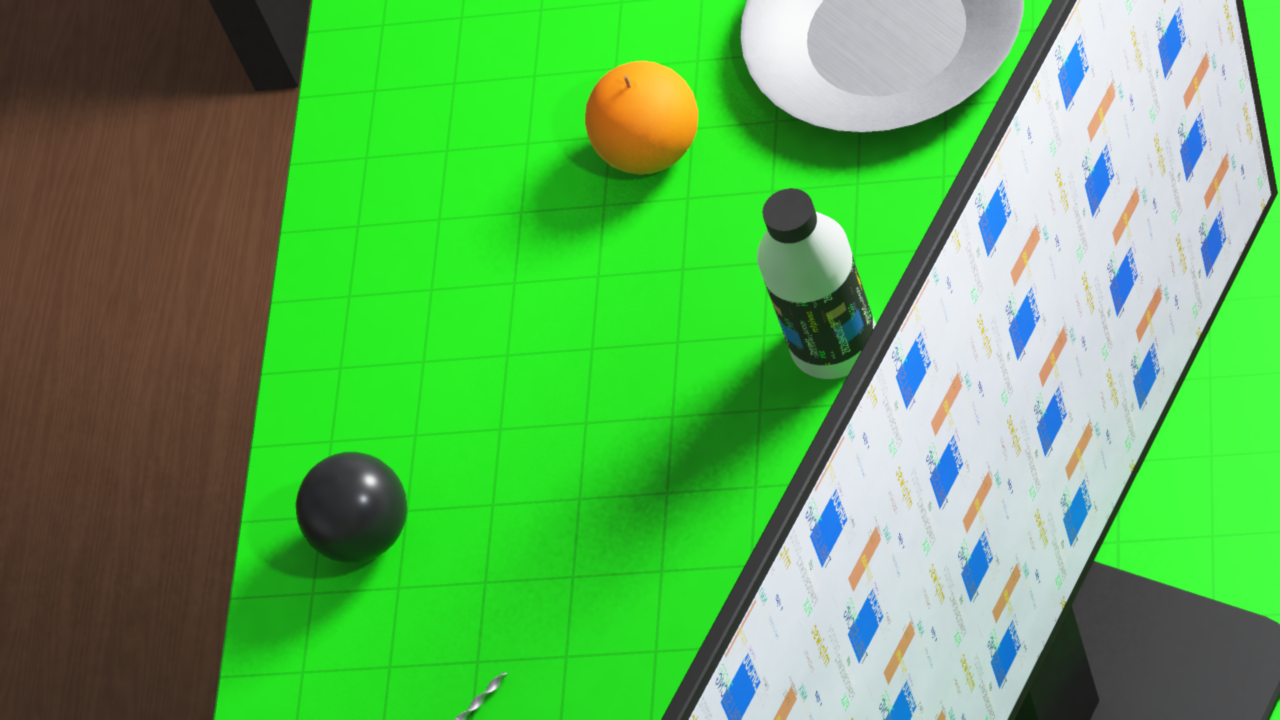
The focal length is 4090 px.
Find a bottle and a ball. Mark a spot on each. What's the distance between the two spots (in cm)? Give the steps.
Bottle: pixel (813, 285), depth ≈ 237.5 cm
Ball: pixel (351, 507), depth ≈ 241.0 cm
Gap across the image ≈ 30.0 cm
Depth gap = 241.0 - 237.5 = 3.5 cm
Distance = √(gap across the image² + depth gap²) = √(30.0² + 3.5²) = 30.2 cm
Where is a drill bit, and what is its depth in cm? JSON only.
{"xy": [481, 697], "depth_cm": 238.3}
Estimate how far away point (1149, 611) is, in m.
2.305
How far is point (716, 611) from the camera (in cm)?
238.3
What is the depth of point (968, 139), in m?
2.529
